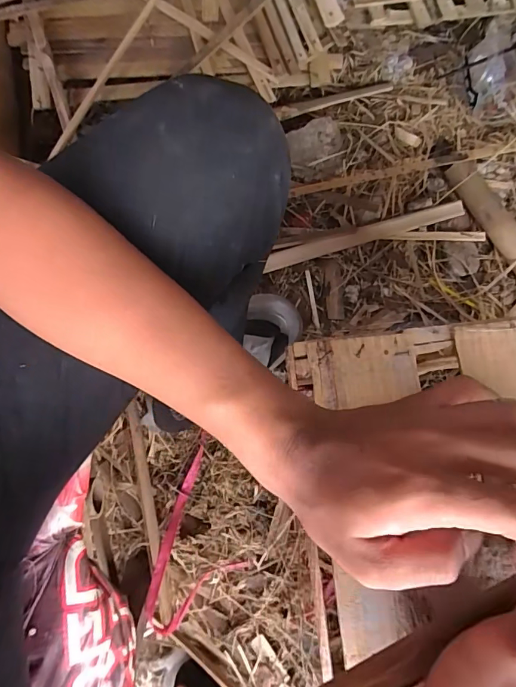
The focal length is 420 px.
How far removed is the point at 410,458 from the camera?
0.639 feet

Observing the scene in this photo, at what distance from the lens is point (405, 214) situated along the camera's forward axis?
2.311ft

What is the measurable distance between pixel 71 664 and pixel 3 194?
459 mm

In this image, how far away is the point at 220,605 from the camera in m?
0.666

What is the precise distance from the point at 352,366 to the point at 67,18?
2.495 ft

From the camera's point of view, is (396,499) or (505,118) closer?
(396,499)

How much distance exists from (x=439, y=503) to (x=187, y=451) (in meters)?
0.558

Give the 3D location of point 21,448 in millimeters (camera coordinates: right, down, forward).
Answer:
(-176, 77, 323)

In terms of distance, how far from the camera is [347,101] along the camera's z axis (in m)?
0.717

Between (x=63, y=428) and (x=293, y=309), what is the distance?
0.438 meters

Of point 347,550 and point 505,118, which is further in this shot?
point 505,118

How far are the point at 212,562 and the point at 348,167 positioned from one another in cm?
67.3

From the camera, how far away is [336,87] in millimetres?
734

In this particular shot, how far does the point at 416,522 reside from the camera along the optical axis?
18.9 cm

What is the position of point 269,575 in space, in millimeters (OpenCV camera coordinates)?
(18, 340, 648)

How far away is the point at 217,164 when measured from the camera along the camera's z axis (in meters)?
0.264

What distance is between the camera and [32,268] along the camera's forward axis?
22.5 cm

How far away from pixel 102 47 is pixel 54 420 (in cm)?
67.6

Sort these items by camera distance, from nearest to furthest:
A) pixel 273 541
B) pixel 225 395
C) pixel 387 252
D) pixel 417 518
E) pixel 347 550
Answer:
pixel 417 518 → pixel 347 550 → pixel 225 395 → pixel 273 541 → pixel 387 252

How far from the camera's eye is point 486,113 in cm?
72.3

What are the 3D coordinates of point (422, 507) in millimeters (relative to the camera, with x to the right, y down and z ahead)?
(71, 69, 184)

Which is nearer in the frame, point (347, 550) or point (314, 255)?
point (347, 550)

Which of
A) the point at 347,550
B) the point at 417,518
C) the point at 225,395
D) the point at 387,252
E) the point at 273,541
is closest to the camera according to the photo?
the point at 417,518
